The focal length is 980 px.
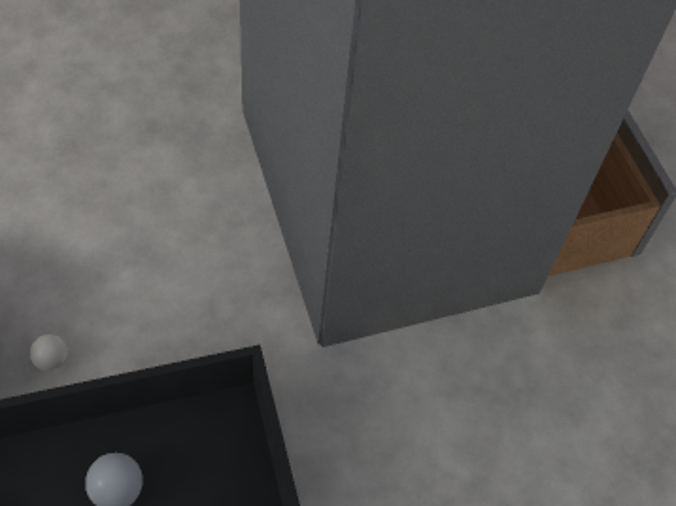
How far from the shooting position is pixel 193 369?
1.032m

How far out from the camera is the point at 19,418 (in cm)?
102.2

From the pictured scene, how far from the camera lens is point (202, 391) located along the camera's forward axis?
3.564 feet

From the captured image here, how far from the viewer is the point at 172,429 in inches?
42.03

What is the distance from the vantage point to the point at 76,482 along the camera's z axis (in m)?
1.031

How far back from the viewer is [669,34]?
143.0 cm
